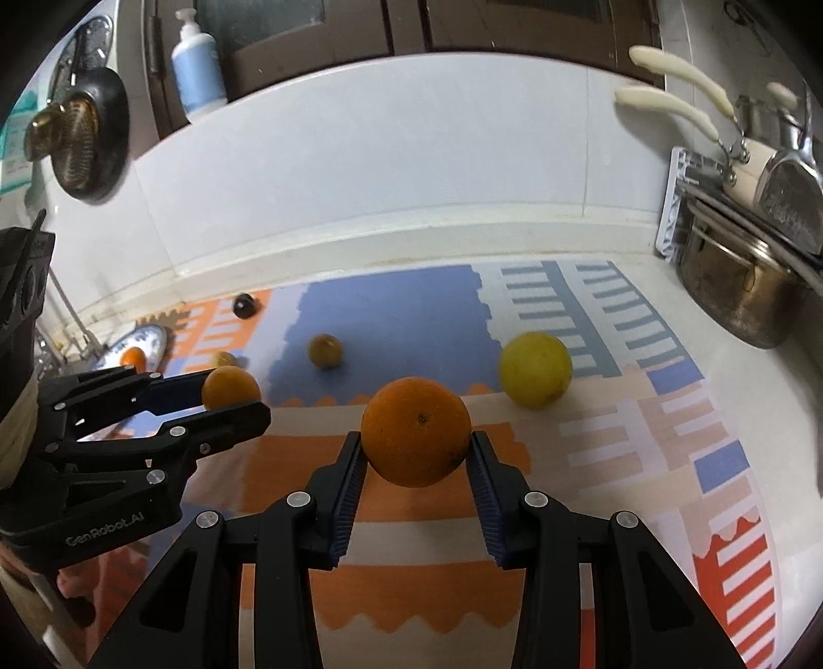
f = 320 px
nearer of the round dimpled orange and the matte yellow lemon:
the round dimpled orange
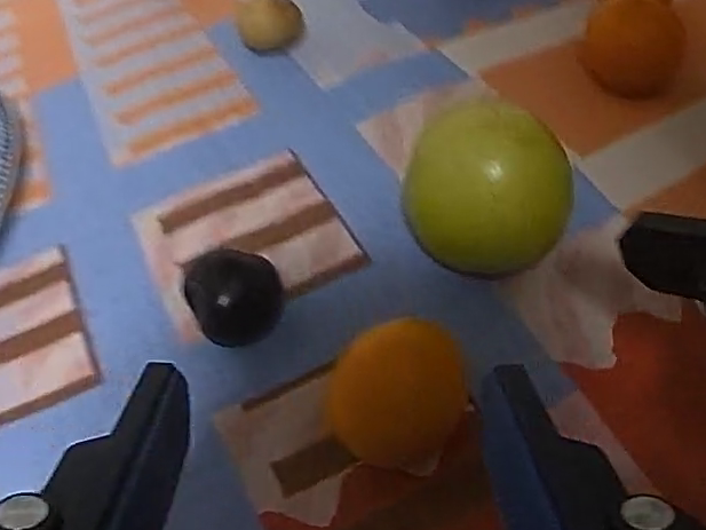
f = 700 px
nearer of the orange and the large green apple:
the orange
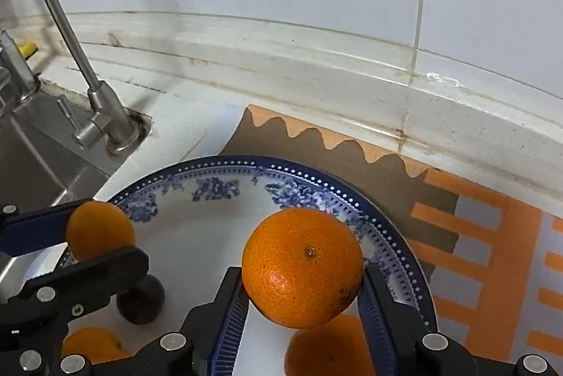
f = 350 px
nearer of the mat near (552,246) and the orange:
the orange
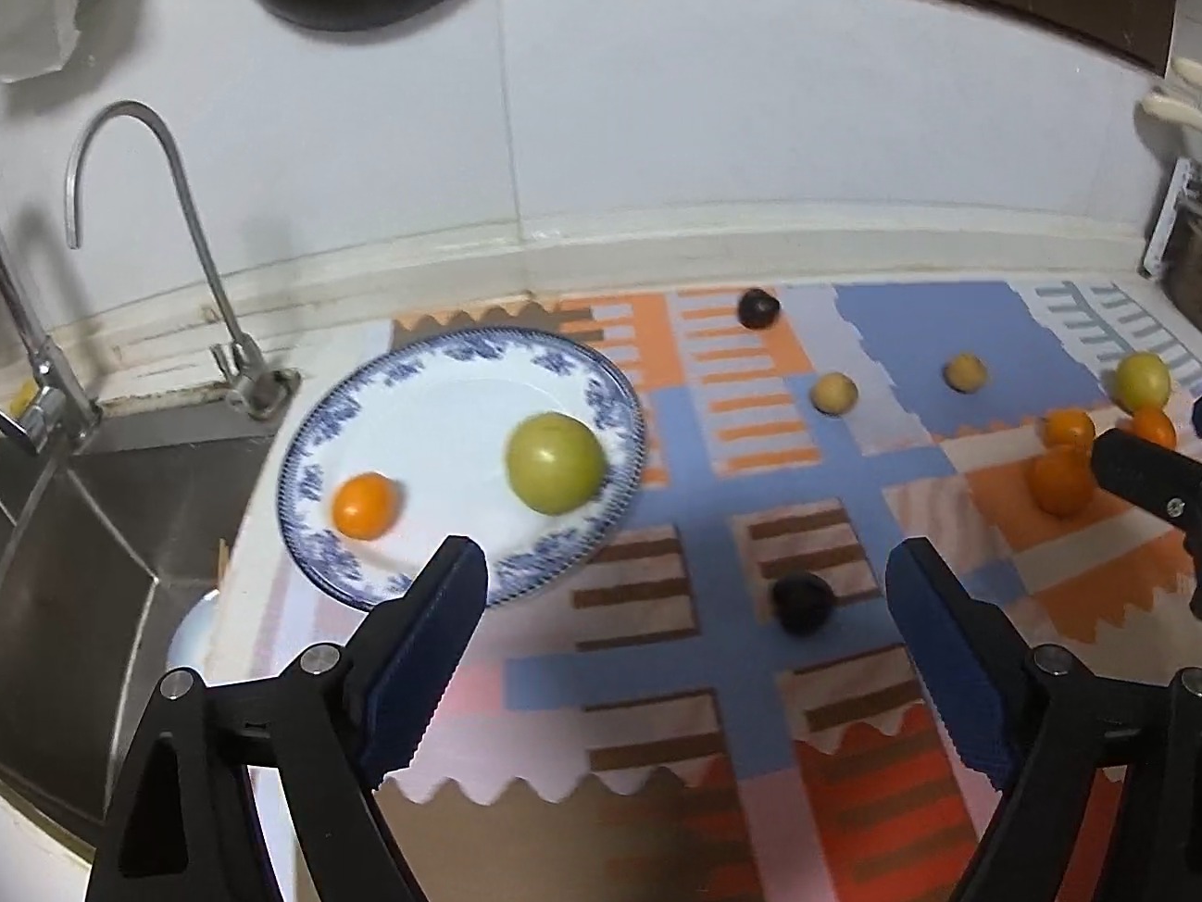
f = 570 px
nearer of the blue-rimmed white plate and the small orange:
the small orange
